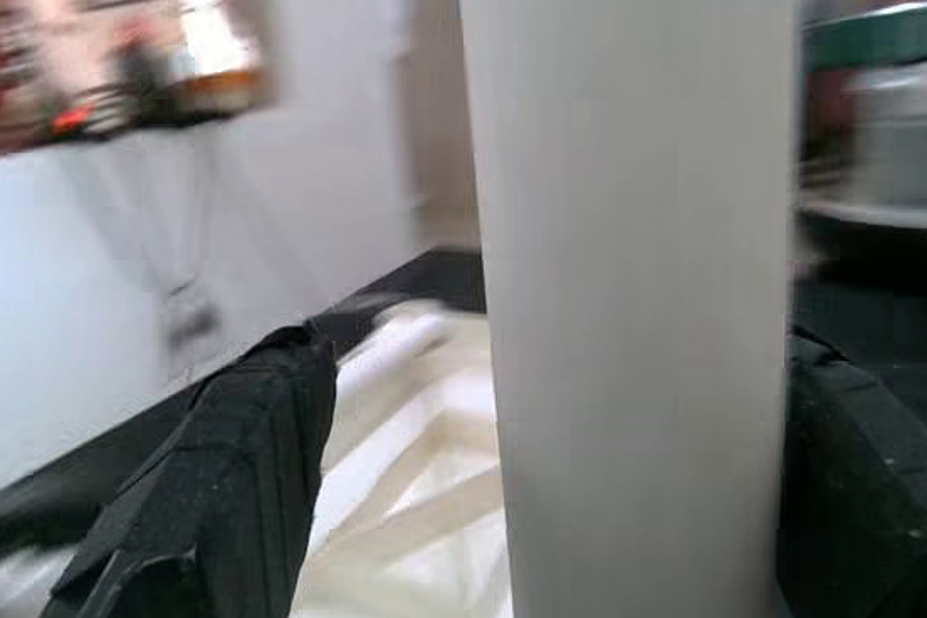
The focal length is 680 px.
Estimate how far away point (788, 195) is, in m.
0.064
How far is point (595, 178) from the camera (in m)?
0.064
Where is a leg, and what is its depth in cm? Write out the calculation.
Position in the image: (630, 289)
Edges: (487, 287), (788, 287)
Size in the image = 788 − 487 = 301 px
Physical size ≈ 3.1 cm
Depth = focal length × physical size ÷ size in the image = 680 × 3.1 ÷ 301 = 7.0 cm
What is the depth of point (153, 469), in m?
0.068
